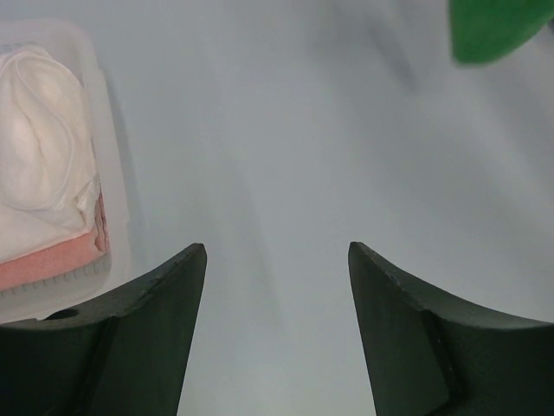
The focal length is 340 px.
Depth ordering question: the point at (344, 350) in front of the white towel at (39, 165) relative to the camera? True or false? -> false
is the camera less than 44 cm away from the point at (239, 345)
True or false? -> true
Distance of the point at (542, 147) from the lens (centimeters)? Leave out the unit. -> 46.5
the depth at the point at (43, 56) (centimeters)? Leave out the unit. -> 30.4
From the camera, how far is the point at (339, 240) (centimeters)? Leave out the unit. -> 38.7
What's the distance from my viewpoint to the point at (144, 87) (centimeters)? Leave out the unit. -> 39.9
